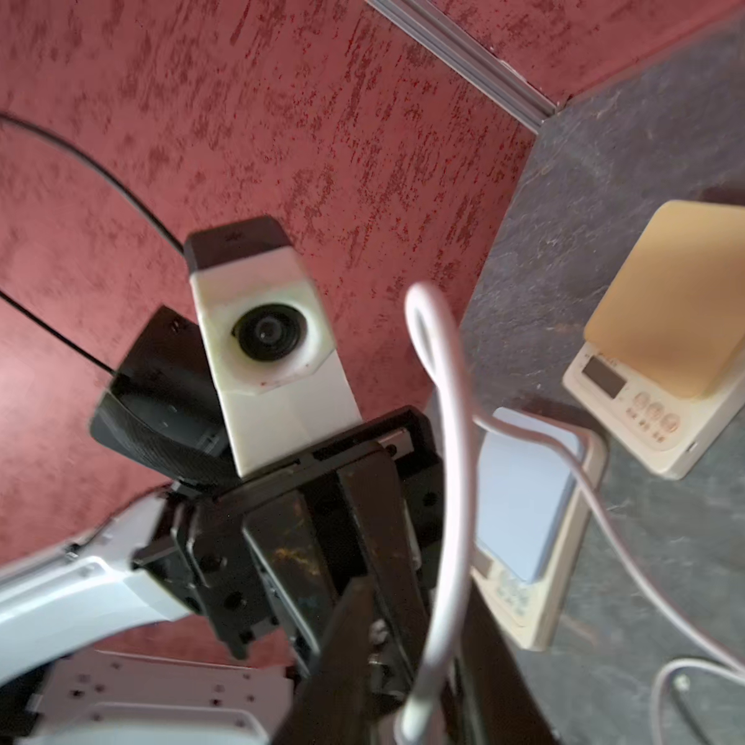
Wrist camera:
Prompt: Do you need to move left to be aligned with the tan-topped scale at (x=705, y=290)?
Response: No.

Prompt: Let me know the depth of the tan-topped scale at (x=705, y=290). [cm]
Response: 29.2 cm.

